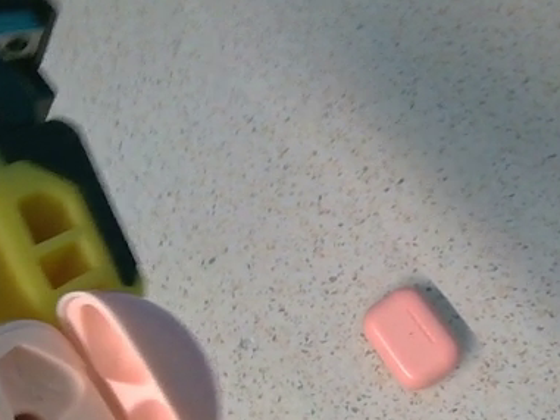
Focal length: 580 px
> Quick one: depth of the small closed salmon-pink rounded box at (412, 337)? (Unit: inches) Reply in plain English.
As far as I can tell, the small closed salmon-pink rounded box at (412, 337) is 13.0 inches from the camera.
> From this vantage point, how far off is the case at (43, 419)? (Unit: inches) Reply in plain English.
The camera is separated from the case at (43, 419) by 4.4 inches.
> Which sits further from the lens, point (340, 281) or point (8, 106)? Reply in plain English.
Checking point (8, 106) against point (340, 281), the farther from the camera turns out to be point (340, 281).
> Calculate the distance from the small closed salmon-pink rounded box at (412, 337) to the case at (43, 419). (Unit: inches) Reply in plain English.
distance from the small closed salmon-pink rounded box at (412, 337) to the case at (43, 419) is roughly 10.0 inches
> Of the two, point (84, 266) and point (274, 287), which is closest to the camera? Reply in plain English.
Of point (84, 266) and point (274, 287), the shallower in depth is point (84, 266).
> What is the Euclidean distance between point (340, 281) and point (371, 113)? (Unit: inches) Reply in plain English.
From point (340, 281) to point (371, 113) it is 5.1 inches.
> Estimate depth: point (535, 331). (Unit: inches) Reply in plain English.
The distance between the lens and point (535, 331) is 13.3 inches.
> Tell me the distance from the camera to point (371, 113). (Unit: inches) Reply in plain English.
Point (371, 113) appears at a camera distance of 16.8 inches.
